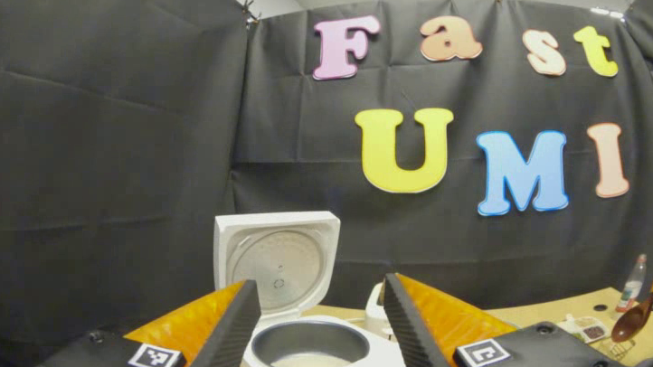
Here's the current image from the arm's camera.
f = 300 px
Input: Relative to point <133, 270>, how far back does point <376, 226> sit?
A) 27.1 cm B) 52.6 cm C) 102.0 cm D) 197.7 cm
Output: A
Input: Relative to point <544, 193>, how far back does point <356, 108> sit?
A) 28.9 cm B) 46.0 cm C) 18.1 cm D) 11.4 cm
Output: A
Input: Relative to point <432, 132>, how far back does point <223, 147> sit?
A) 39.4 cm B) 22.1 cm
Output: B
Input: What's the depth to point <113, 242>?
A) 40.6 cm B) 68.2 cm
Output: B
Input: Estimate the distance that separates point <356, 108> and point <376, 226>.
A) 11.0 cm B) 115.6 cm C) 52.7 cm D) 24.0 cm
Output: C
